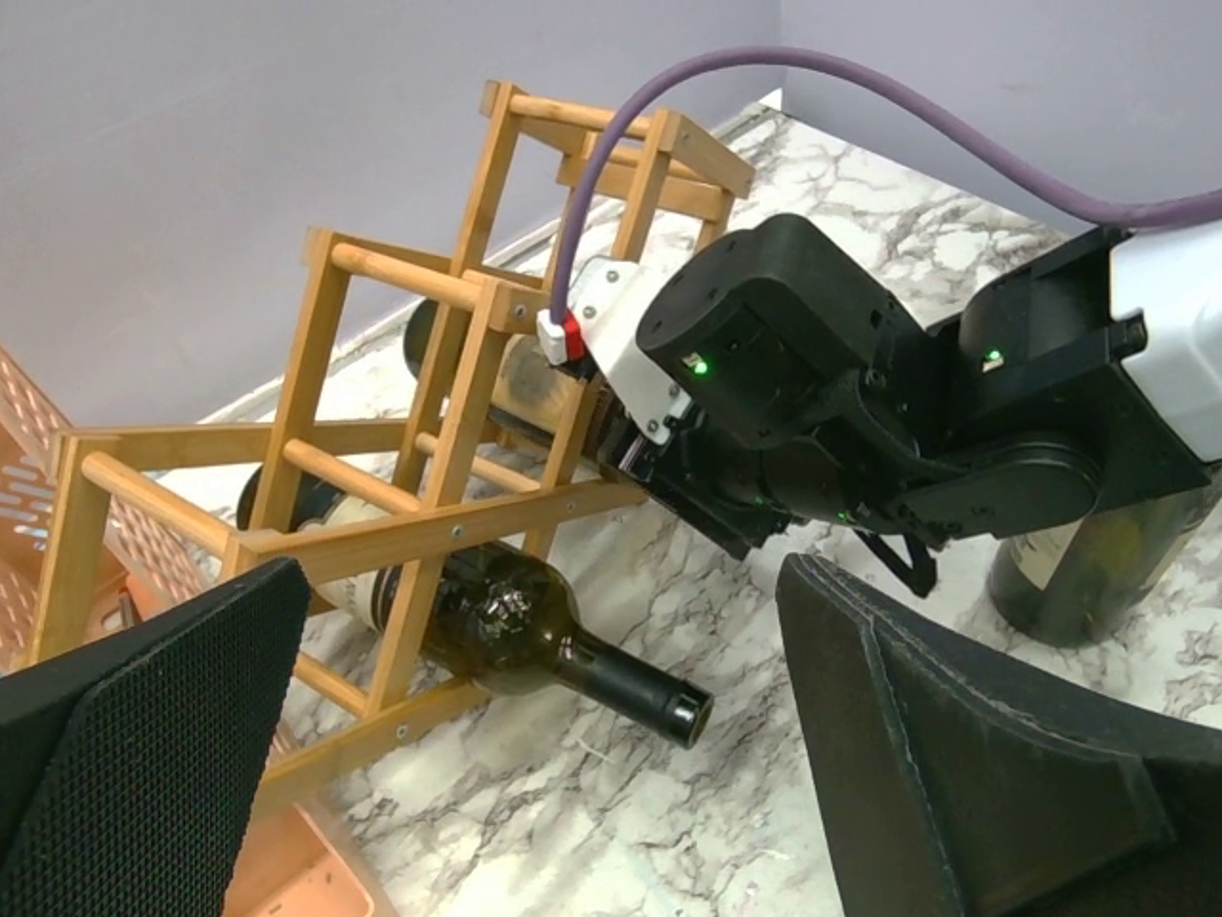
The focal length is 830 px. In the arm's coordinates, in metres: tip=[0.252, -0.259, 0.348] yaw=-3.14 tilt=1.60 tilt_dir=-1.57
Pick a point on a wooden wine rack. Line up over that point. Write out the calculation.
Wooden wine rack: pixel (671, 157)
Where the gripper would land: below the image
Gap right in the image ≈ 0.045 m
Gap up in the image ≈ 0.333 m
Image right, in the arm's axes = (cos(yaw), sin(yaw)) = (cos(-3.14), sin(-3.14)) = (-1.000, -0.002)
Image up, in the arm's axes = (-sin(yaw), cos(yaw)) = (0.002, -1.000)
Move = gap right × image right + gap up × image up = 0.045 × (-1.000, -0.002) + 0.333 × (0.002, -1.000) = (-0.044, -0.333) m
Target = tip + move = (0.252, -0.259) + (-0.044, -0.333) = (0.208, -0.592) m
Length of the move = √((-0.044)² + (-0.333)²) = 0.336 m
Lined up to begin with (within 0.02 m)? 0.336 ≥ 0.02, so no
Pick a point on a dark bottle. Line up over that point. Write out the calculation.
Dark bottle: pixel (1075, 572)
Where the gripper would land: below the image
Gap right in the image ≈ 0.222 m
Gap up in the image ≈ 0.146 m
Image right, in the arm's axes = (cos(yaw), sin(yaw)) = (cos(-3.14), sin(-3.14)) = (-1.000, -0.002)
Image up, in the arm's axes = (-sin(yaw), cos(yaw)) = (0.002, -1.000)
Move = gap right × image right + gap up × image up = 0.222 × (-1.000, -0.002) + 0.146 × (0.002, -1.000) = (-0.222, -0.146) m
Target = tip + move = (0.252, -0.259) + (-0.222, -0.146) = (0.030, -0.405) m
Length of the move = √((-0.222)² + (-0.146)²) = 0.266 m
Lined up to begin with (within 0.02 m)? 0.266 ≥ 0.02, so no
